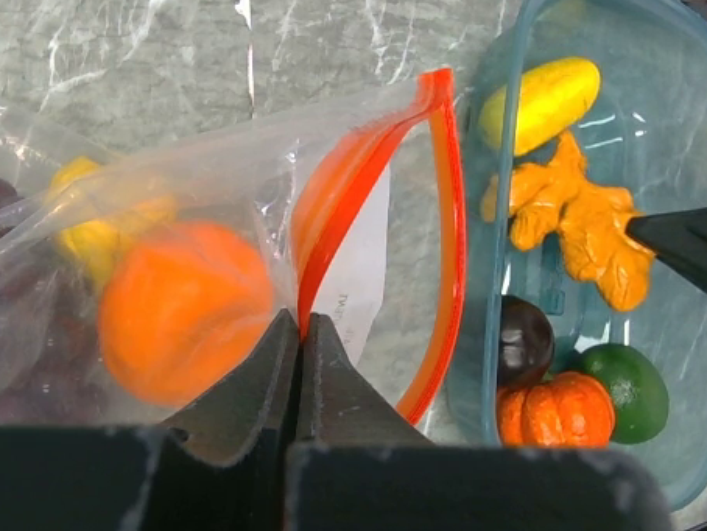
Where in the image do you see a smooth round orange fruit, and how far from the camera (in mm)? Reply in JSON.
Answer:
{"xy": [182, 313], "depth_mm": 243}

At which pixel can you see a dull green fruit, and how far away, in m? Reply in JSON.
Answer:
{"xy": [629, 391], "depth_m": 0.441}

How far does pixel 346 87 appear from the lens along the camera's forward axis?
0.39 m

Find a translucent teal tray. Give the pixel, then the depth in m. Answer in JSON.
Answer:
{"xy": [685, 94], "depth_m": 0.557}

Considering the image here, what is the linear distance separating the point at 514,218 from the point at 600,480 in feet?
1.35

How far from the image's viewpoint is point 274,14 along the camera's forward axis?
0.37m

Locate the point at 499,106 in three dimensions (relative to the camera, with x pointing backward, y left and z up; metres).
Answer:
(-0.382, -0.091, 0.099)

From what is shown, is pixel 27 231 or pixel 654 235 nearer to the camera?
pixel 27 231

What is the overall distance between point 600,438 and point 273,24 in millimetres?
338

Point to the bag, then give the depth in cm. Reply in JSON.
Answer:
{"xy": [10, 173], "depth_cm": 29.6}

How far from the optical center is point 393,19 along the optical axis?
0.41 m

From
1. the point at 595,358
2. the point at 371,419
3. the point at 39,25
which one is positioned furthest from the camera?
the point at 595,358

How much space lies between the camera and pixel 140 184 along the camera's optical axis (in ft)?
0.96

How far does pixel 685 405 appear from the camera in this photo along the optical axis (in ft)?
1.85

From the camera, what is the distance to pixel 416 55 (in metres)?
0.42

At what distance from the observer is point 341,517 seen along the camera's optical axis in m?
0.03

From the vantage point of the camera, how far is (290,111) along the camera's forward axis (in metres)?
0.37

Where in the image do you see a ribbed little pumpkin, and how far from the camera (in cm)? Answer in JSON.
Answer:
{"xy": [556, 410], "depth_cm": 39.7}

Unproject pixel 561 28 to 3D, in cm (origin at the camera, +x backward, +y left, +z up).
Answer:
(-47.3, -16.1, 18.4)

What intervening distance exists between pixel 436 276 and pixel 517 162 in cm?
10.2

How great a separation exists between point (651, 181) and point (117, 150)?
0.46 metres
